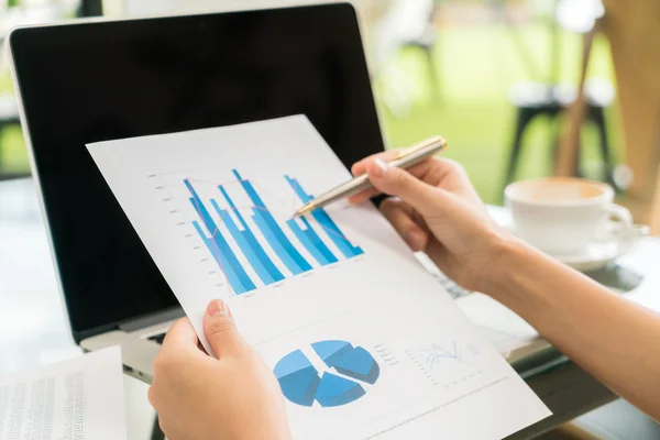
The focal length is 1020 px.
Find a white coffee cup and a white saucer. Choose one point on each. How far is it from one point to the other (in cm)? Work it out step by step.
White coffee cup: at (565, 213), depth: about 91.4 cm
White saucer: at (602, 250), depth: about 95.0 cm
Offset across the image: about 5.4 cm
Depth offset = 95.0 - 91.4 = 3.6 cm
Total distance = sqrt(offset across the image^2 + depth offset^2) = sqrt(5.4^2 + 3.6^2) = 6.5 cm
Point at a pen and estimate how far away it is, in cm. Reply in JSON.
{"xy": [363, 179], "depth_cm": 85.4}
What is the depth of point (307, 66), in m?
0.925
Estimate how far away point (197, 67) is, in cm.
86.4
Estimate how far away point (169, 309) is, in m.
0.843
